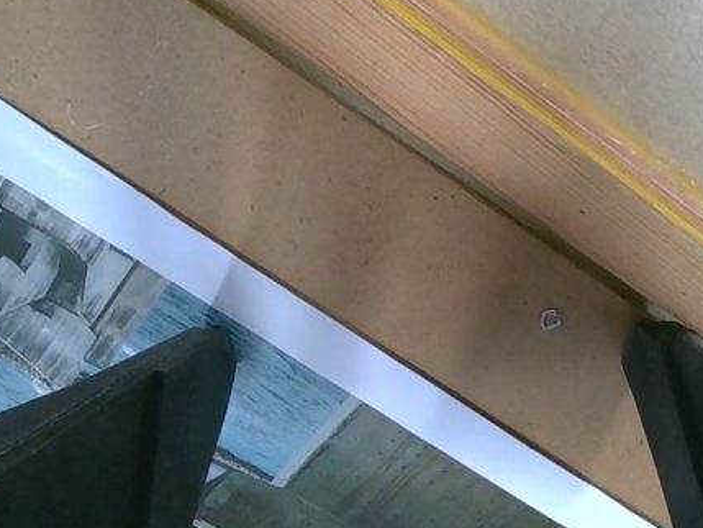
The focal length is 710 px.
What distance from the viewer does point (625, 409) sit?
0.151 meters

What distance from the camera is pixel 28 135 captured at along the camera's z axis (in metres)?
0.137

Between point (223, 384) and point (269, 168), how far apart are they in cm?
4.7

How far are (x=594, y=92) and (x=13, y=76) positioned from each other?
0.340 feet

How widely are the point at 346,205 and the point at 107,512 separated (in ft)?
0.208

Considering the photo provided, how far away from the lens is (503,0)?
0.118m

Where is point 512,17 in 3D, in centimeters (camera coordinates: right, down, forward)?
(2.8, -4.3, 11.8)

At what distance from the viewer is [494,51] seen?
0.398ft

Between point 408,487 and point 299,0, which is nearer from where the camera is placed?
point 299,0

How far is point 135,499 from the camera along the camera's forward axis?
118mm

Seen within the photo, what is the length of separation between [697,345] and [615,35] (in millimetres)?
57

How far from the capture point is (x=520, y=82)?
12.2 cm

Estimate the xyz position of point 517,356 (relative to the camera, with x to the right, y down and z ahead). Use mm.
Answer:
(35, 20, 148)

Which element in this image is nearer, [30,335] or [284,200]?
[284,200]

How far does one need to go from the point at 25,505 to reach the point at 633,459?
123mm

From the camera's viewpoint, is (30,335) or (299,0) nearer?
(299,0)

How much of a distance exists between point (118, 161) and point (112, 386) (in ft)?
0.151

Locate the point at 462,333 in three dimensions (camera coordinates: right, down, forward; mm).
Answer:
(24, 15, 147)

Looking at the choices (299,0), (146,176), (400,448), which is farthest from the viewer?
(400,448)

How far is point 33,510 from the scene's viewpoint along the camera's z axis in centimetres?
9.3

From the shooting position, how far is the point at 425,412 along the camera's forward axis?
0.156 metres

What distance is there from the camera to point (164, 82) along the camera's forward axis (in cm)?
13.1

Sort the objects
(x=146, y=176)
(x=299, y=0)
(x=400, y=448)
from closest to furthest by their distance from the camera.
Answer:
(x=299, y=0) → (x=146, y=176) → (x=400, y=448)
